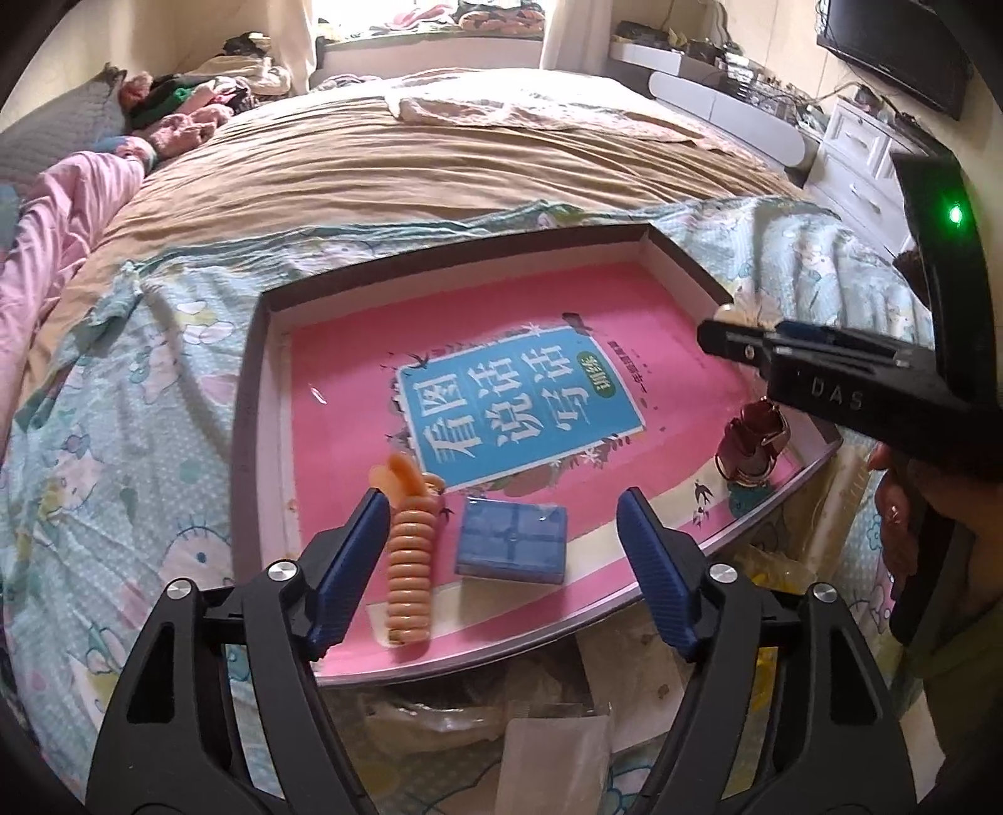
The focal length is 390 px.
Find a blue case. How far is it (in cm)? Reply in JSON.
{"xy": [506, 538], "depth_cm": 14.1}
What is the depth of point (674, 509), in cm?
17.4
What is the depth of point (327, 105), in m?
0.785
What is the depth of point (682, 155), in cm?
53.3
